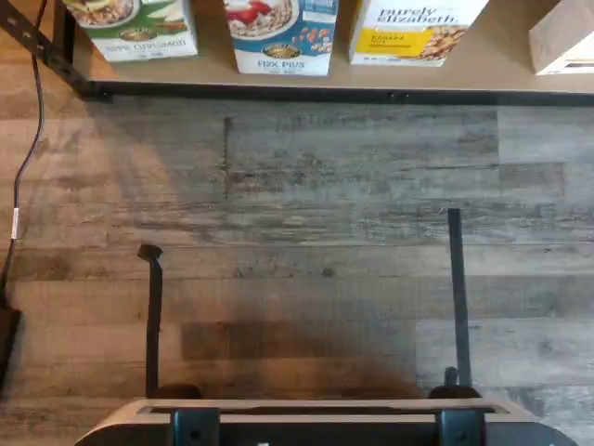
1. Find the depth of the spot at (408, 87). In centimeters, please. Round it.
roughly 80 cm
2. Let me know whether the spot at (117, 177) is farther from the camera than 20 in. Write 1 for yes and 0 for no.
1
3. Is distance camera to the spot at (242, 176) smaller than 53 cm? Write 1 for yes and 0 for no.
0
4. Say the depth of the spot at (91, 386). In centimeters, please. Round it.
roughly 83 cm
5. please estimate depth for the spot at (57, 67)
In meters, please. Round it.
roughly 0.73 m
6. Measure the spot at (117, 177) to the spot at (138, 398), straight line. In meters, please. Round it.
roughly 0.33 m
